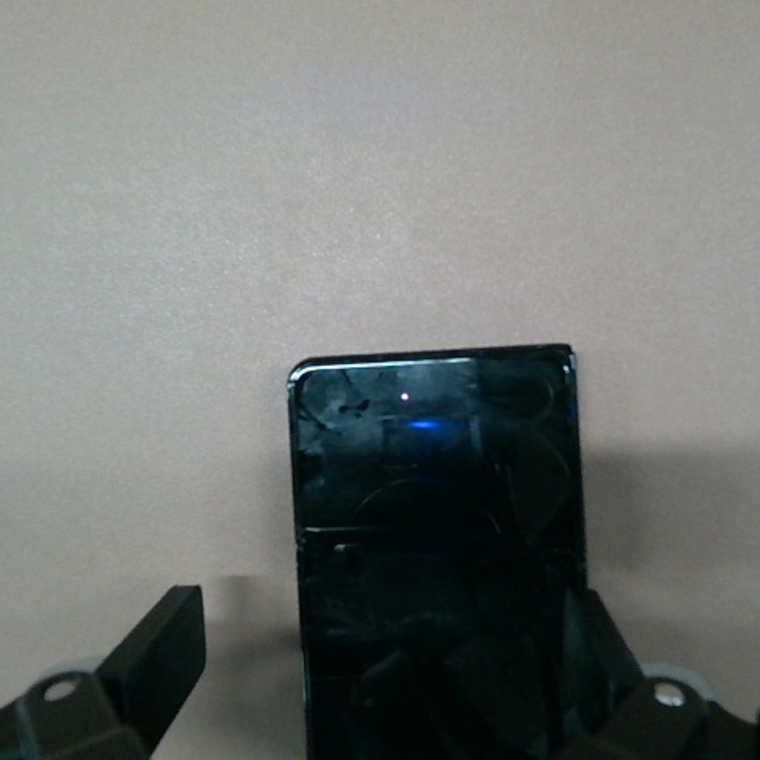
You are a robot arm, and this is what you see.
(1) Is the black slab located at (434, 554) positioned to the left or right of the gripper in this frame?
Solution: right
